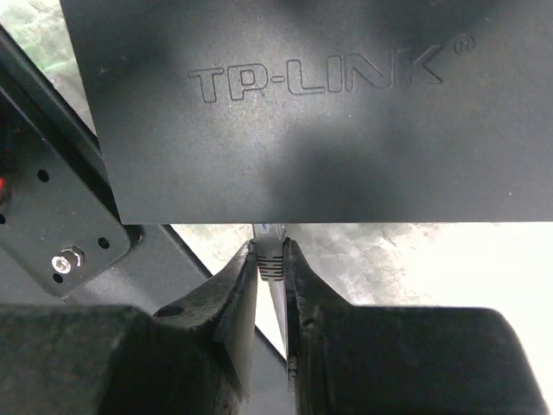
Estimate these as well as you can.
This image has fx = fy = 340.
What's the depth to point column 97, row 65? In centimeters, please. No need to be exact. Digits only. 12
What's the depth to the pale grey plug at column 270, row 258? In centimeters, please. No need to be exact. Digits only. 14
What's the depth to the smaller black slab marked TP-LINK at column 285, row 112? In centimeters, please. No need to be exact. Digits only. 11
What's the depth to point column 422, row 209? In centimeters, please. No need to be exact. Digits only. 11
